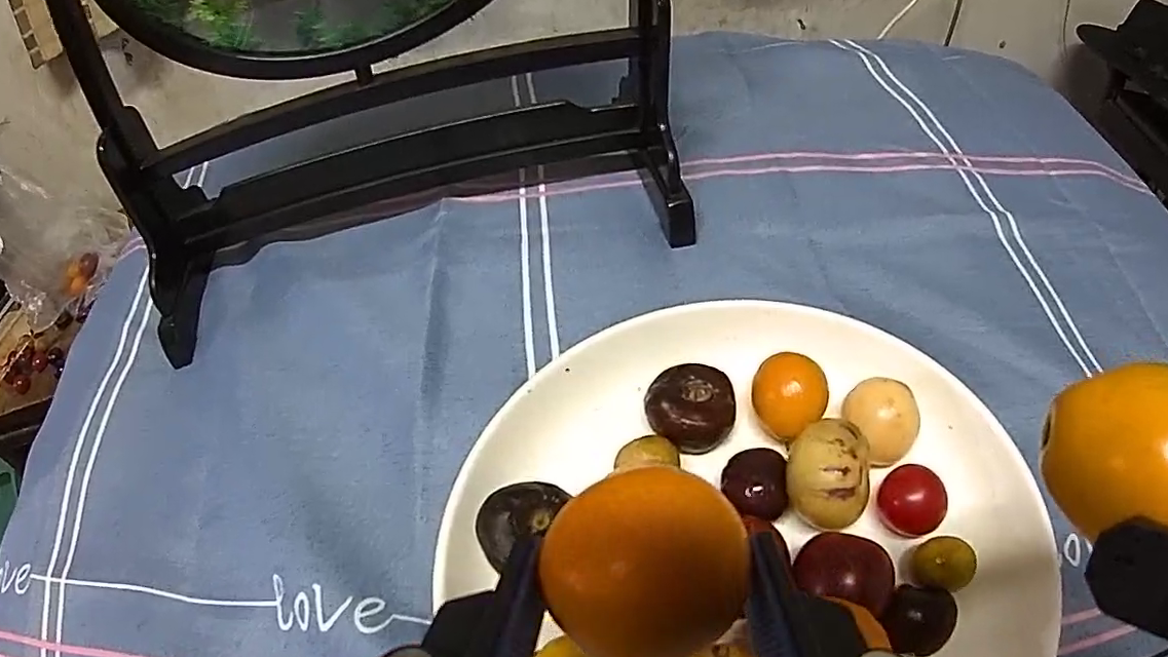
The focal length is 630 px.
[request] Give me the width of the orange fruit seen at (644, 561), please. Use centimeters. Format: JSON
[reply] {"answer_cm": 3.7}
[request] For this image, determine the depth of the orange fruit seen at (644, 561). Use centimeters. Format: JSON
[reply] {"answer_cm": 10.0}
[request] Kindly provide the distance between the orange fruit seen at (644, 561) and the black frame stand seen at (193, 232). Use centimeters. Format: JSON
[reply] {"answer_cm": 41.6}
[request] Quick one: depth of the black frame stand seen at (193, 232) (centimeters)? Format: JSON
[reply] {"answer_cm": 34.5}
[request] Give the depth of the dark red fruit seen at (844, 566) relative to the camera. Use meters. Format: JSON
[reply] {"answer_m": 0.213}
